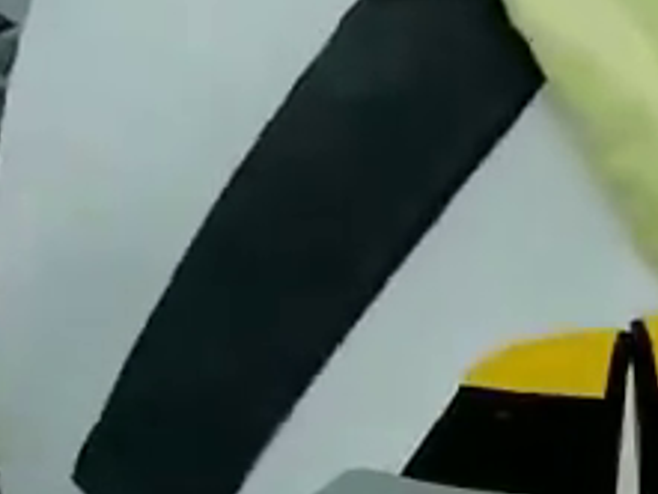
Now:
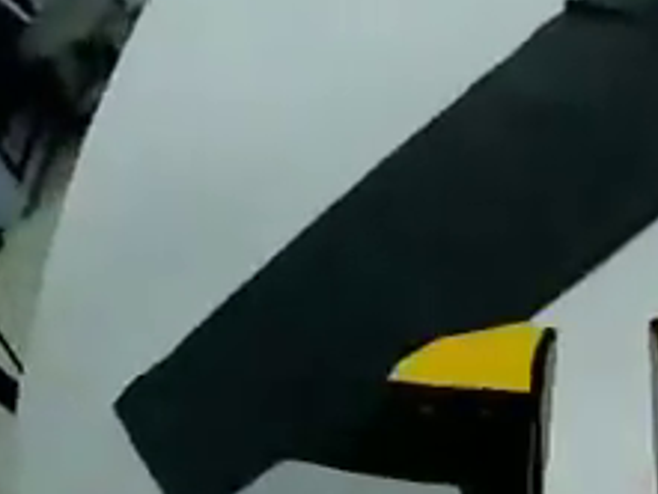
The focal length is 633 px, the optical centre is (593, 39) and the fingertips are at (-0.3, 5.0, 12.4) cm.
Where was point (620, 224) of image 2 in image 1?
[436, 194]
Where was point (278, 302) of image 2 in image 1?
[176, 340]
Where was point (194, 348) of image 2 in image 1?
[120, 403]
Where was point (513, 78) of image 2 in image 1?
[327, 75]
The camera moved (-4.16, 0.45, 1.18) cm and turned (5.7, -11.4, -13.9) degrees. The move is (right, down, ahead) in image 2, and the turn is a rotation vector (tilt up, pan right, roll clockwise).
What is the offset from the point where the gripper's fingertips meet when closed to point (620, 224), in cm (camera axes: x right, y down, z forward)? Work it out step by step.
In image 1: (436, 194)
Lens distortion: too large to triangulate
Estimated depth ~ 23.9 cm
Right of the camera ~ 1.1 cm
Down from the camera ~ 7.2 cm
From the fingertips = (right, down, depth) - fingertips = (1.1, 7.2, 23.9) - (-0.3, 5.0, 12.4) = (1.4, 2.2, 11.5) cm
Between the fingers? no
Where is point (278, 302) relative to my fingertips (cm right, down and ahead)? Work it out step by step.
In image 1: (176, 340)
Lens distortion: too large to triangulate
Estimated depth ~ 22.4 cm
Right of the camera ~ -13.1 cm
Down from the camera ~ 11.0 cm
From the fingertips = (right, down, depth) - fingertips = (-13.1, 11.0, 22.4) - (-0.3, 5.0, 12.4) = (-12.8, 6.0, 10.0) cm
Between the fingers? no
